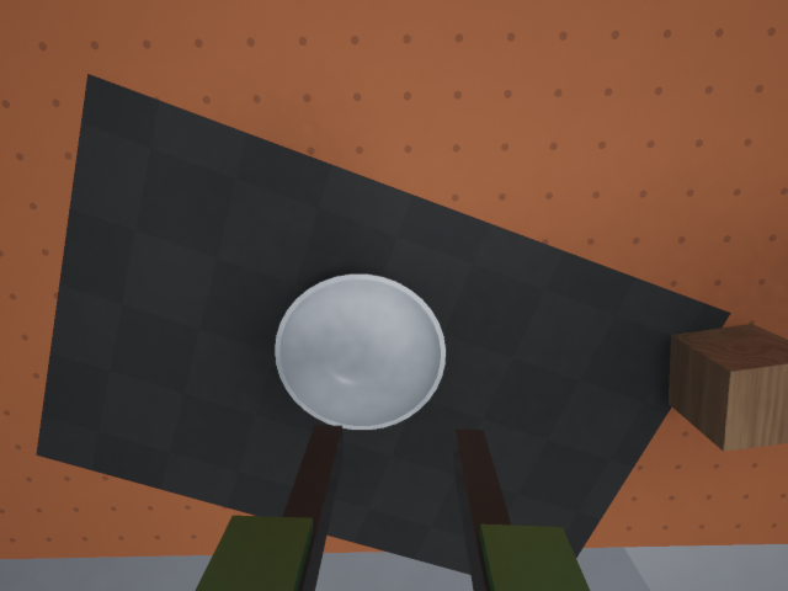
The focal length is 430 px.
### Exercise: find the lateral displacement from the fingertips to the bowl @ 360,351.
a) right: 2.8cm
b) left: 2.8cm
b

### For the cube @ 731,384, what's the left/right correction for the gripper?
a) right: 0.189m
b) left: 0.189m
a

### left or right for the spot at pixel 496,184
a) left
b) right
b

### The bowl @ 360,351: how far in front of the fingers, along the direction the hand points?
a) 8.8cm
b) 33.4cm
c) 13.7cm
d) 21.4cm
c

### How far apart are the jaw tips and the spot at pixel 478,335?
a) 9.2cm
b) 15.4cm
b

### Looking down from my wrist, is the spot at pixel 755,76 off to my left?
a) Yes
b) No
b

